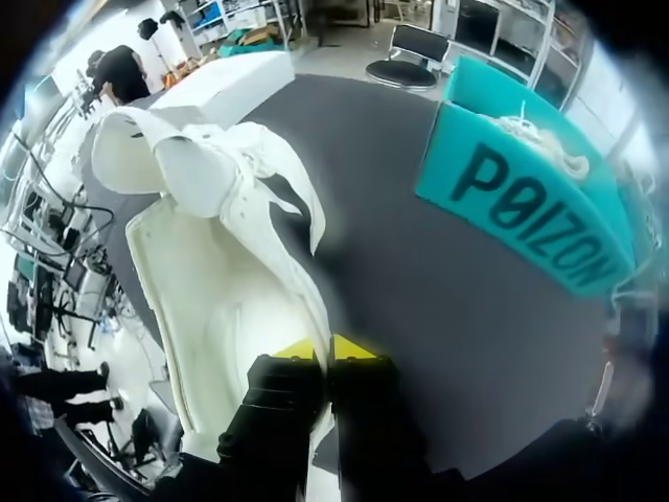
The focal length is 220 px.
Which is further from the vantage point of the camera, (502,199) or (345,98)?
(345,98)

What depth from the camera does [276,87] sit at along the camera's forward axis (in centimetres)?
43.7

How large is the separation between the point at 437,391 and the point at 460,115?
0.986 feet

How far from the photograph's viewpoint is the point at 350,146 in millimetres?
342

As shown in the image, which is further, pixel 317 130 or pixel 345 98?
pixel 345 98

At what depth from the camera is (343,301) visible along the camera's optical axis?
0.838 feet

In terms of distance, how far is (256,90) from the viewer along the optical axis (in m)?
0.394

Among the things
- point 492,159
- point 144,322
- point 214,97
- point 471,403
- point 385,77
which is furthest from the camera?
point 385,77

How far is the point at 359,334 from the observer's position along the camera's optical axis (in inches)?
9.45

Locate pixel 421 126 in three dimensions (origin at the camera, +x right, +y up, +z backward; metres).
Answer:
(0.184, 0.249, -0.350)

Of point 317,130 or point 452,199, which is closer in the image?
point 452,199

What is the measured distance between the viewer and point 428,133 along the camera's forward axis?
34.1 cm

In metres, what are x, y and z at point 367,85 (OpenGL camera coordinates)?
(0.099, 0.416, -0.423)

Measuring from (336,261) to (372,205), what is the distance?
0.313ft

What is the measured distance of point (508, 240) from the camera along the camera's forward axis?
23.7 cm

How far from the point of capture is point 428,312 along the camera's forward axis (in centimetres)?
23.9

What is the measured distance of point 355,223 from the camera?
0.289 meters

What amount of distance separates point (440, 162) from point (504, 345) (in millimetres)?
252

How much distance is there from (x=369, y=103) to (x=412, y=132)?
0.127 meters

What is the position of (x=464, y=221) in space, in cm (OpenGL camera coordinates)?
(19.8, 4.7, -27.2)

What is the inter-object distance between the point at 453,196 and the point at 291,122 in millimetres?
332

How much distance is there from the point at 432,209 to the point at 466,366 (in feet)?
0.714

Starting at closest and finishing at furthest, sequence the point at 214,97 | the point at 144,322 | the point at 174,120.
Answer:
1. the point at 144,322
2. the point at 214,97
3. the point at 174,120
